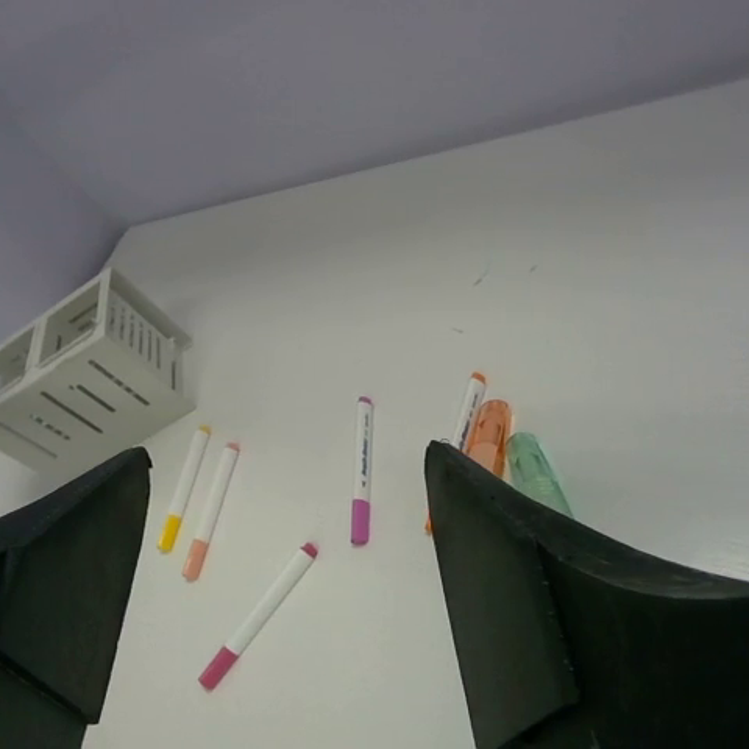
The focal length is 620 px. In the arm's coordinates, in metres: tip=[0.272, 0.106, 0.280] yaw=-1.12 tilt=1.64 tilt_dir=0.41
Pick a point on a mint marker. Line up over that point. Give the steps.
Mint marker: pixel (534, 473)
Going straight down, the gripper lands at: (564, 725)
Offset right in the picture ≈ 0.024 m (measured in the arm's xy plane; from this camera angle, the point appears left of the landing spot)
Offset up in the picture ≈ 0.130 m
Picture right, in the arm's axes = (cos(yaw), sin(yaw)) = (cos(-1.12), sin(-1.12)) = (0.436, -0.900)
Picture up, in the arm's axes = (-sin(yaw), cos(yaw)) = (0.900, 0.436)
Move = offset right × picture right + offset up × picture up = 0.024 × (0.436, -0.900) + 0.130 × (0.900, 0.436) = (0.127, 0.035) m
Goal = tip + move = (0.272, 0.106) + (0.127, 0.035) = (0.399, 0.141) m
Length of the move = √(0.127² + 0.035²) = 0.132 m
Lined up before the move (within 0.02 m)? 0.132 ≥ 0.02, so no
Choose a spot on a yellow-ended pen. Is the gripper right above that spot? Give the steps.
Yellow-ended pen: pixel (183, 487)
Going straight down, the gripper lands at: (564, 725)
Offset right in the picture ≈ -0.275 m
Offset up in the picture ≈ 0.233 m
Picture right, in the arm's axes = (cos(yaw), sin(yaw)) = (cos(-1.12), sin(-1.12)) = (0.436, -0.900)
Picture up, in the arm's axes = (-sin(yaw), cos(yaw)) = (0.900, 0.436)
Move = offset right × picture right + offset up × picture up = -0.275 × (0.436, -0.900) + 0.233 × (0.900, 0.436) = (0.090, 0.349) m
Goal = tip + move = (0.272, 0.106) + (0.090, 0.349) = (0.362, 0.455) m
Length of the move = √(0.090² + 0.349²) = 0.360 m
Lined up (within 0.02 m)? 0.360 ≥ 0.02, so no
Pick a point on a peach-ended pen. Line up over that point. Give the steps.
Peach-ended pen: pixel (212, 511)
Going straight down, the gripper lands at: (564, 725)
Offset right in the picture ≈ -0.237 m
Offset up in the picture ≈ 0.197 m
Picture right, in the arm's axes = (cos(yaw), sin(yaw)) = (cos(-1.12), sin(-1.12)) = (0.436, -0.900)
Picture up, in the arm's axes = (-sin(yaw), cos(yaw)) = (0.900, 0.436)
Move = offset right × picture right + offset up × picture up = -0.237 × (0.436, -0.900) + 0.197 × (0.900, 0.436) = (0.074, 0.299) m
Goal = tip + move = (0.272, 0.106) + (0.074, 0.299) = (0.346, 0.405) m
Length of the move = √(0.074² + 0.299²) = 0.308 m
Lined up before the move (within 0.02 m)? 0.308 ≥ 0.02, so no
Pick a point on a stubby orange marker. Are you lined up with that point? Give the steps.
Stubby orange marker: pixel (490, 437)
Going straight down, the gripper lands at: (564, 725)
Offset right in the picture ≈ 0.005 m (measured in the arm's xy plane; from this camera angle, the point appears left of the landing spot)
Offset up in the picture ≈ 0.166 m
Picture right, in the arm's axes = (cos(yaw), sin(yaw)) = (cos(-1.12), sin(-1.12)) = (0.436, -0.900)
Picture up, in the arm's axes = (-sin(yaw), cos(yaw)) = (0.900, 0.436)
Move = offset right × picture right + offset up × picture up = 0.005 × (0.436, -0.900) + 0.166 × (0.900, 0.436) = (0.152, 0.068) m
Goal = tip + move = (0.272, 0.106) + (0.152, 0.068) = (0.424, 0.174) m
Length of the move = √(0.152² + 0.068²) = 0.167 m
Lined up (within 0.02 m)? 0.167 ≥ 0.02, so no
